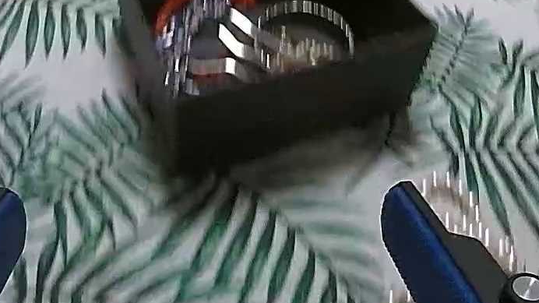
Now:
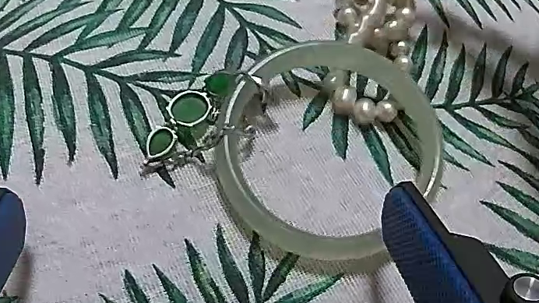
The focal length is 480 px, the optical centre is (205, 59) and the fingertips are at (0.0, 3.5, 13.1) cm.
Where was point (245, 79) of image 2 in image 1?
out of view
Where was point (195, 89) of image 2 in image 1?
out of view
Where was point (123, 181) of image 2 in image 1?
out of view
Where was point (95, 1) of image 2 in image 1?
[188, 251]
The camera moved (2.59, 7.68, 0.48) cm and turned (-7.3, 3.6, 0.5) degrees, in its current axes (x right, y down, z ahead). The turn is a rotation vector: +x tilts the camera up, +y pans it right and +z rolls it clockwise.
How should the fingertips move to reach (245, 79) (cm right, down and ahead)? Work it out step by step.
In image 1: out of view, so can't triangulate
Depth by eye ≈ 15.2 cm
Right of the camera = (x - centre x) * depth / focal length = (245 - 205) * 15.2 / 480 = 1.3 cm
Down from the camera = (y - centre y) * depth / focal length = (79 - 59) * 15.2 / 480 = 0.6 cm
Offset = (right, down, depth) - fingertips = (1.3, 0.6, 15.2) - (0.0, 3.5, 13.1) = (1.3, -2.9, 2.1) cm
Would the fingertips close on that exact spot? no
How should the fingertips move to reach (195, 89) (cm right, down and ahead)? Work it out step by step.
In image 1: out of view, so can't triangulate
Depth by eye ≈ 15.2 cm
Right of the camera = (x - centre x) * depth / focal length = (195 - 205) * 15.2 / 480 = -0.3 cm
Down from the camera = (y - centre y) * depth / focal length = (89 - 59) * 15.2 / 480 = 0.9 cm
Offset = (right, down, depth) - fingertips = (-0.3, 0.9, 15.2) - (0.0, 3.5, 13.1) = (-0.3, -2.6, 2.1) cm
Would the fingertips close on that exact spot? no
